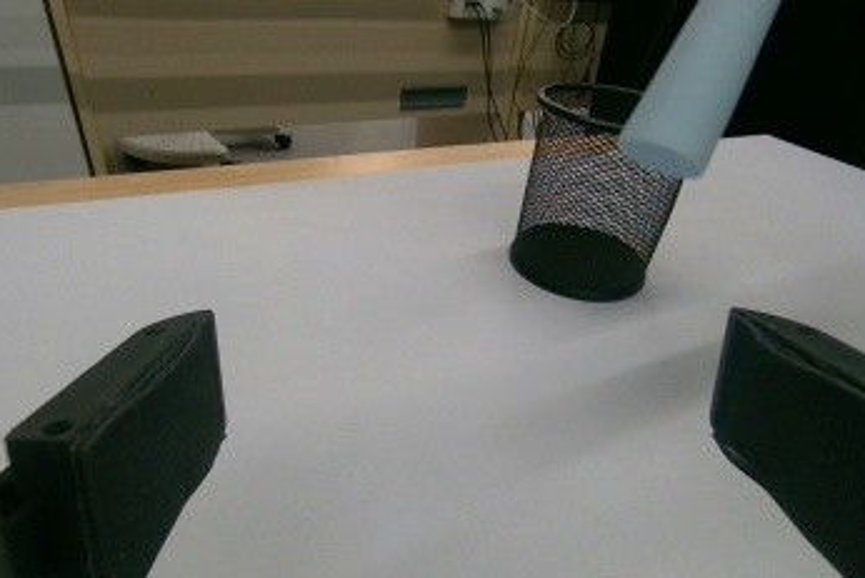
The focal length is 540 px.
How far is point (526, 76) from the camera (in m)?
1.58
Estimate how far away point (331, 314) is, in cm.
27.2
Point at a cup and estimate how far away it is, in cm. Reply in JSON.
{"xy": [593, 188], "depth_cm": 27.1}
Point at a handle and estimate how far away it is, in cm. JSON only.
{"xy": [698, 86], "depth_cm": 17.0}
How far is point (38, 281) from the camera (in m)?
0.27
